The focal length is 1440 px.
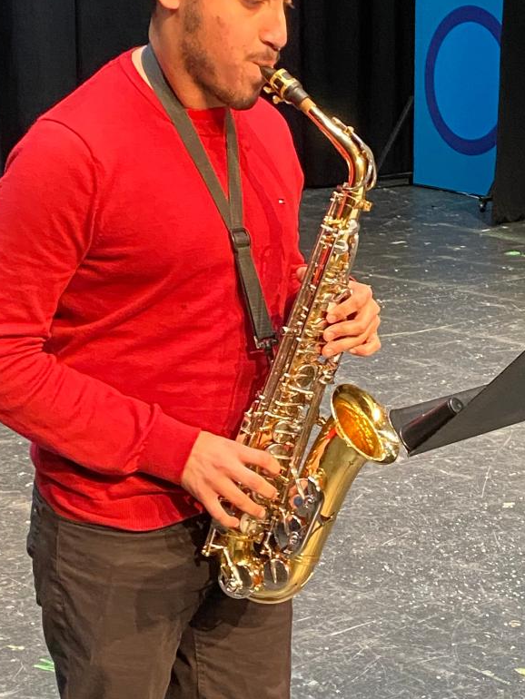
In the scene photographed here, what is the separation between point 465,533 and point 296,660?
2.71 ft

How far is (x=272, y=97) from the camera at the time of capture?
1.90 meters

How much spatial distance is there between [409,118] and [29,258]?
8.70 metres

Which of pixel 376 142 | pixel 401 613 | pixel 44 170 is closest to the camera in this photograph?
pixel 44 170

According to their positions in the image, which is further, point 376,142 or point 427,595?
point 376,142

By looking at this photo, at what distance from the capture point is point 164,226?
5.58 ft

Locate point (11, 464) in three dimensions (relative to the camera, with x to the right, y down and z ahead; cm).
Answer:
(-73, 34, 423)

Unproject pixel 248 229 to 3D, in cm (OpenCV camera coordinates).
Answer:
(-2, -15, 181)

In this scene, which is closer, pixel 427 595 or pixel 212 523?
pixel 212 523

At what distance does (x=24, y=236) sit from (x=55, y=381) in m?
0.17

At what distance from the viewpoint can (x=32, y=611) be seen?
3.26 m

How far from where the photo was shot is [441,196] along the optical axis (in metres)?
9.23

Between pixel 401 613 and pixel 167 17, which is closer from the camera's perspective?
pixel 167 17

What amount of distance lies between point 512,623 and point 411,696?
1.37 ft

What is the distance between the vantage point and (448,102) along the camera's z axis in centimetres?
913

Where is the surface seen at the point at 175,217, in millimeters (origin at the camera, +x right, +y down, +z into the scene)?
(-102, -156, 1707)

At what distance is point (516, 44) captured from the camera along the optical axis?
8169mm

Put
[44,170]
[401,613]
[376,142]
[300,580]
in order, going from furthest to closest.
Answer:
[376,142], [401,613], [300,580], [44,170]

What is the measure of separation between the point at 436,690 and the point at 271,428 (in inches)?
48.0

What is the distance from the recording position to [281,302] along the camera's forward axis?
194 cm

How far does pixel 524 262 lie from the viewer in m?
7.15

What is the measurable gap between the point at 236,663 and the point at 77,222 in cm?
64

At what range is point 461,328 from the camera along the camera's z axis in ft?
18.8
